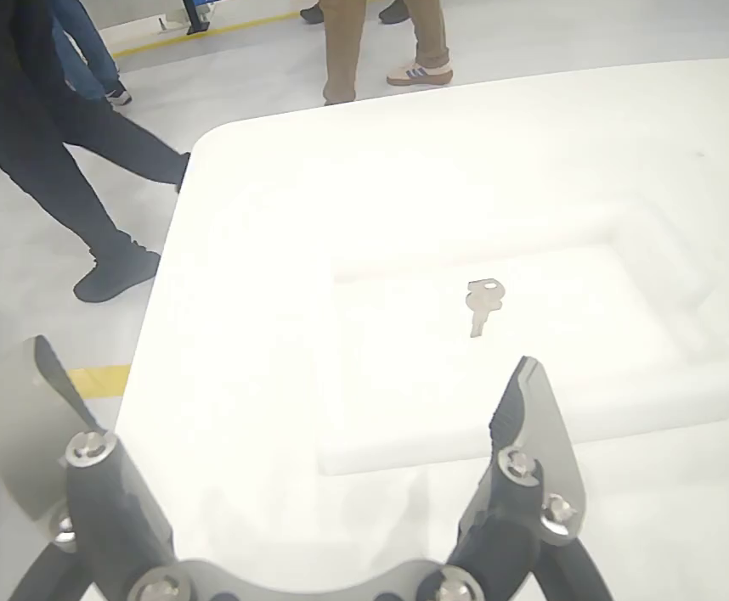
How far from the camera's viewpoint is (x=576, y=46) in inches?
75.56

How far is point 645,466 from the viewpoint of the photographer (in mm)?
234

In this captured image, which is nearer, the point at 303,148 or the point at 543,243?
the point at 543,243

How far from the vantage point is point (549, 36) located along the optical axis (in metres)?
2.002

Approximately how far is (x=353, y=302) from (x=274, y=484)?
5.90 inches

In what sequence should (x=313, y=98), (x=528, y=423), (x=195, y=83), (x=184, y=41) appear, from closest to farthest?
(x=528, y=423) < (x=313, y=98) < (x=195, y=83) < (x=184, y=41)

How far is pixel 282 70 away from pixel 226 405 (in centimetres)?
215.5

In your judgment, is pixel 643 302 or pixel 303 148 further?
pixel 303 148

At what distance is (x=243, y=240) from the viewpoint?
0.381 metres

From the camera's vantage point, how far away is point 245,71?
6.781ft

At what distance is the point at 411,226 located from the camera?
14.69 inches

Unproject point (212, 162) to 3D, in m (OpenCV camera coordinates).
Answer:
(-0.176, -0.161, 0.467)

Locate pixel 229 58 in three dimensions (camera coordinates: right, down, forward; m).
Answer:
(-0.727, -1.312, 2.200)

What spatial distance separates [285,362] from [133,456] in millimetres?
122

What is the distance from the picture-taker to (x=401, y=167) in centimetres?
42.8

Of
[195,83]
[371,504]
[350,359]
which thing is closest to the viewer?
[371,504]

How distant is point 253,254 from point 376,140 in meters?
0.197

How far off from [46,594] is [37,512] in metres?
0.015

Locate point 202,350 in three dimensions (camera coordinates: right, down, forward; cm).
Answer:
(-12.5, 3.8, 30.2)

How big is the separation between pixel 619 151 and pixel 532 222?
0.159m

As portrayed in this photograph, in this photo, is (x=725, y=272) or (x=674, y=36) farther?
(x=674, y=36)

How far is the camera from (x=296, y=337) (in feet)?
0.995

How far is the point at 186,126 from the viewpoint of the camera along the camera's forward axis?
1.809 m
